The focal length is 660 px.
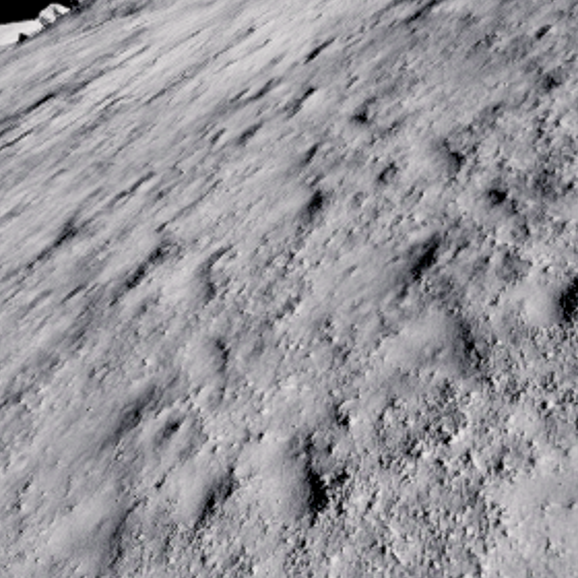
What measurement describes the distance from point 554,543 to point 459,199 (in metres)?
5.21

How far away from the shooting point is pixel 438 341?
720 cm

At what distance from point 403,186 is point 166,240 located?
13.5 ft

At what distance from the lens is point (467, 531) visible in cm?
537

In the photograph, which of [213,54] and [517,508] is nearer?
[517,508]

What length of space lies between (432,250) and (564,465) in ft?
11.7

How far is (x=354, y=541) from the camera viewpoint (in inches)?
221

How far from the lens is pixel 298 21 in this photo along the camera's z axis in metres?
19.4

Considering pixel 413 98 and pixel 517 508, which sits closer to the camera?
pixel 517 508

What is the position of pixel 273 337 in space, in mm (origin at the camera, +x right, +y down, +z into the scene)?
(-223, 625, 8227)

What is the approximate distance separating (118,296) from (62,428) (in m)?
2.77

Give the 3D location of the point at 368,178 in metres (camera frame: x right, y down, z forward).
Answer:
(1.19, -1.69, 10.57)

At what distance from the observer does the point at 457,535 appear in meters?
5.37

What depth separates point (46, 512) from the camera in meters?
7.12

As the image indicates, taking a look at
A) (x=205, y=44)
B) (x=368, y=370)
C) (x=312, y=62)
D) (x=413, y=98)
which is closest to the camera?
(x=368, y=370)

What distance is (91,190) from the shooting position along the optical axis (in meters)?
14.6

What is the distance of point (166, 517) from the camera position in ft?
21.4

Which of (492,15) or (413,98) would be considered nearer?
(413,98)

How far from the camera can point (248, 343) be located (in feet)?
27.2

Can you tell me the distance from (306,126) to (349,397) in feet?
24.3

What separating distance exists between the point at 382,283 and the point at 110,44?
2526 cm

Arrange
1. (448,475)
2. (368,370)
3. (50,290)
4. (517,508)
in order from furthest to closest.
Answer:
(50,290) > (368,370) > (448,475) > (517,508)

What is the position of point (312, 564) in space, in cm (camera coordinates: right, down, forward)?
(19, 238, 557)
